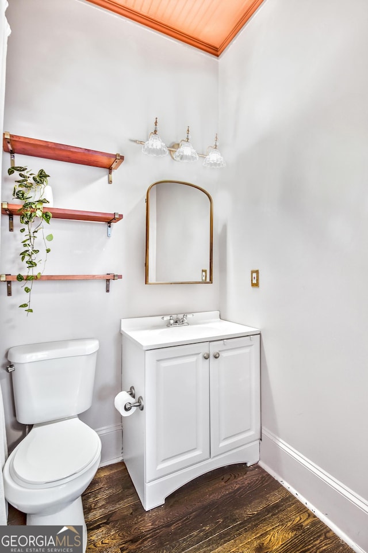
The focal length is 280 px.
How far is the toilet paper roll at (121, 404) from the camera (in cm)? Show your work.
Edges: (117, 394), (133, 413)
Real size ≈ 13.6 cm
Size in pixels = √((133 - 117)² + (413 - 394)²) = 25 px
Depth = focal length × real size / size in pixels = 280 × 13.6 / 25 = 152.3 cm
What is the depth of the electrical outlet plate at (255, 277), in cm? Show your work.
Edges: (254, 269), (255, 287)
Real size ≈ 12.2 cm
Size in pixels = √((255 - 254)² + (287 - 269)²) = 18 px
Depth = focal length × real size / size in pixels = 280 × 12.2 / 18 = 189.8 cm
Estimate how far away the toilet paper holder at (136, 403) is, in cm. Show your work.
Edges: (131, 386), (131, 409)
Real size ≈ 12.6 cm
Size in pixels = 409 - 386 = 23 px
Depth = focal length × real size / size in pixels = 280 × 12.6 / 23 = 153.4 cm
